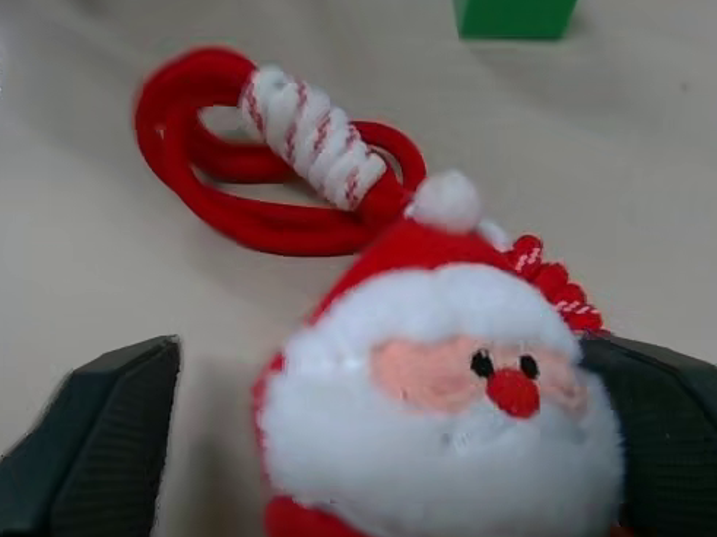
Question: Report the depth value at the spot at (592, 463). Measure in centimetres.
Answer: 8.0 cm.

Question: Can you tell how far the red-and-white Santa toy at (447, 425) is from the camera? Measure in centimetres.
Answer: 7.7 cm.

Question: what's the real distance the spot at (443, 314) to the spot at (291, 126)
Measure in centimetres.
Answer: 4.9 cm.

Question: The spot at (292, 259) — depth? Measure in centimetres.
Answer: 12.5 cm.

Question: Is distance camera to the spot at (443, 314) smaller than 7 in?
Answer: Yes.

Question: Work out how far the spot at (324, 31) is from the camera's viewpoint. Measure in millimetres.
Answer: 168 mm.

